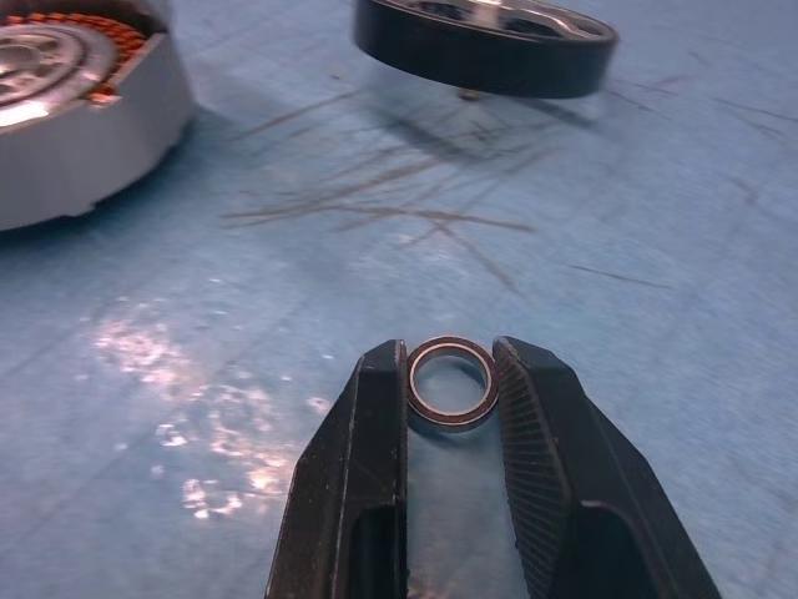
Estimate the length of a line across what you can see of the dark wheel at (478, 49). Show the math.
True size ≈ 7.5 cm
Endpoints: (362, 49), (614, 49)
Size in pixels = 614 - 362 = 252 px
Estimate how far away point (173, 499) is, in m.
0.097
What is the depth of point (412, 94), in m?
0.178
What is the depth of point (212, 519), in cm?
9.5
